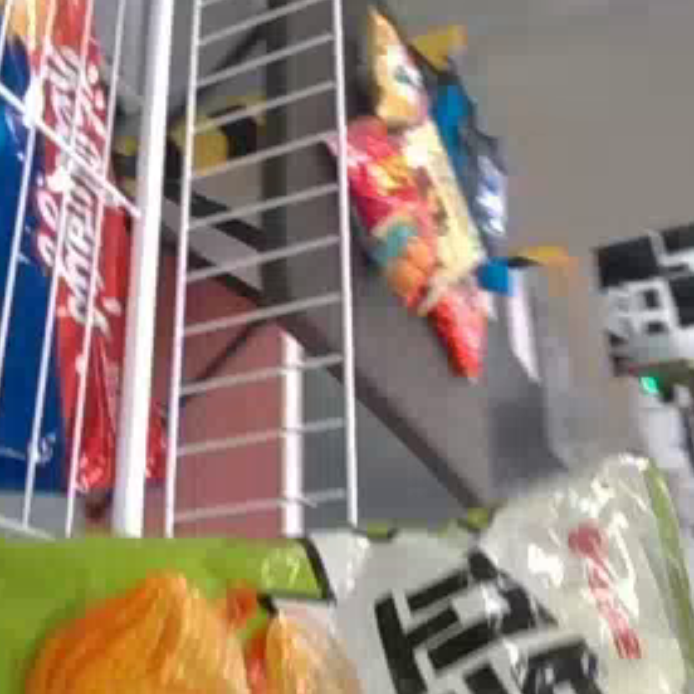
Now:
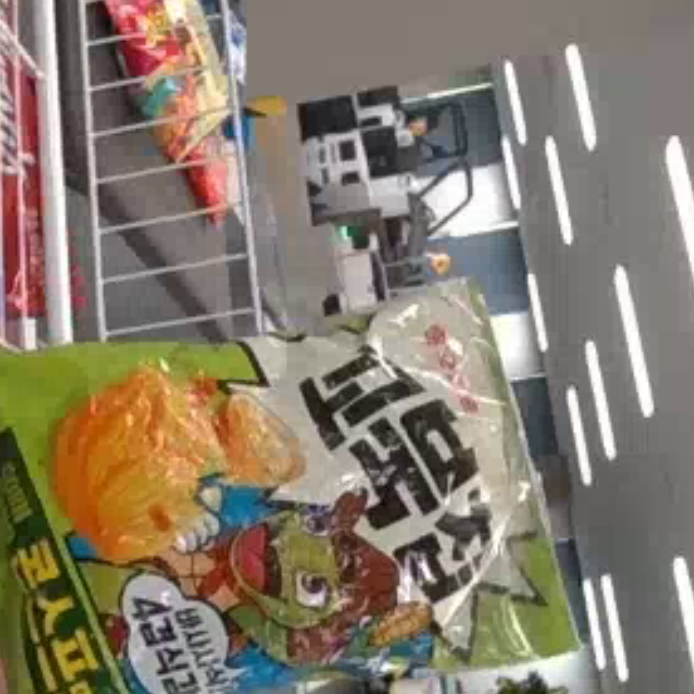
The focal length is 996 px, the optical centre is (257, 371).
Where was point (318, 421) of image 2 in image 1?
[393, 661]
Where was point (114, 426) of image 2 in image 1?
[109, 651]
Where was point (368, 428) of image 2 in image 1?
[462, 678]
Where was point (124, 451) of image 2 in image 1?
[115, 688]
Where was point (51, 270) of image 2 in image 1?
[126, 436]
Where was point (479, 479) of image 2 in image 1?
out of view
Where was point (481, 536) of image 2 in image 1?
out of view
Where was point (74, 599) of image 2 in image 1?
out of view
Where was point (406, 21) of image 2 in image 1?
[692, 156]
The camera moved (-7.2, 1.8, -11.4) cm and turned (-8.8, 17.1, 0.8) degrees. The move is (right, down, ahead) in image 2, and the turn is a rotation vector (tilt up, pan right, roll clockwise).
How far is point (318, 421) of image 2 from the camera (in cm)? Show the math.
In image 1: (393, 661)
Lens distortion: small
Without the rotation = (393, 661) rotated by (8.8, -17.1, -0.8) degrees = (96, 501)
Disparity in x = 96 − 318 = -222 px
Pixels from centre = 96 − 257 = -161 px
Depth = (focal length × move right − pixels from centre × move ahead) ÷ disparity = (996 × (-7.2) − (-161) × (-11.4)) ÷ (-222) = (-7171.2 − 1835.4) ÷ (-222) = -9006.6 ÷ (-222) = 40.6 cm
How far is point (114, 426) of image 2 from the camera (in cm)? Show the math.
In image 1: (109, 651)
Lens distortion: small
Without the rotation = (109, 651) rotated by (8.8, -17.1, -0.8) degrees = (-206, 513)
Disparity in x = -206 − 114 = -320 px
Pixels from centre = -206 − 257 = -463 px
Depth = (focal length × move right − pixels from centre × move ahead) ÷ disparity = (996 × (-7.2) − (-463) × (-11.4)) ÷ (-320) = (-7171.2 − 5278.2) ÷ (-320) = -12449.4 ÷ (-320) = 38.9 cm
